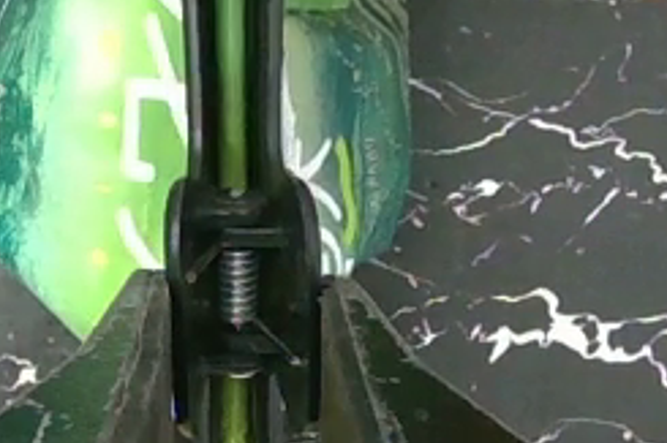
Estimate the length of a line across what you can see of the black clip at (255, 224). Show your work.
Real size ≈ 2.0 cm
Edge pixels: (168, 228), (315, 222)
Size in pixels = √((315 - 168)² + (228 - 222)²) = 147 px
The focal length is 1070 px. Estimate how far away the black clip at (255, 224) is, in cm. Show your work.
Distance = focal length × real size / size in pixels = 1070 × 2.0 / 147 = 14.6 cm
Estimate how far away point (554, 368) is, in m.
0.393
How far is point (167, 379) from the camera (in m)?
0.125
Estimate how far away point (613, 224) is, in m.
0.391
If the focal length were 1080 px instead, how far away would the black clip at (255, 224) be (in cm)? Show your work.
Distance = focal length × real size / size in pixels = 1080 × 2.0 / 147 = 14.7 cm
